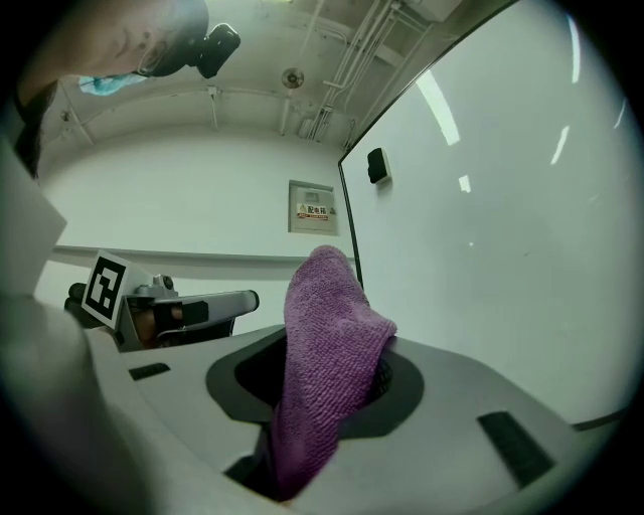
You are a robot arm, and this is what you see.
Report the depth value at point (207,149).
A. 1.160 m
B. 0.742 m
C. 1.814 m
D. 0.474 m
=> A. 1.160 m
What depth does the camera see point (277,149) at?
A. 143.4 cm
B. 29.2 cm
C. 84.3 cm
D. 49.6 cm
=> A. 143.4 cm
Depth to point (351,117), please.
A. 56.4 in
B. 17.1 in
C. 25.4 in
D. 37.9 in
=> A. 56.4 in
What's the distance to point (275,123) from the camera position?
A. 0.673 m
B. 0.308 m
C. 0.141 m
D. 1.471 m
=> D. 1.471 m
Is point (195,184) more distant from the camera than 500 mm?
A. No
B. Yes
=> B. Yes
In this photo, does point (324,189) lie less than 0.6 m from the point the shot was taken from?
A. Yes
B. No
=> B. No
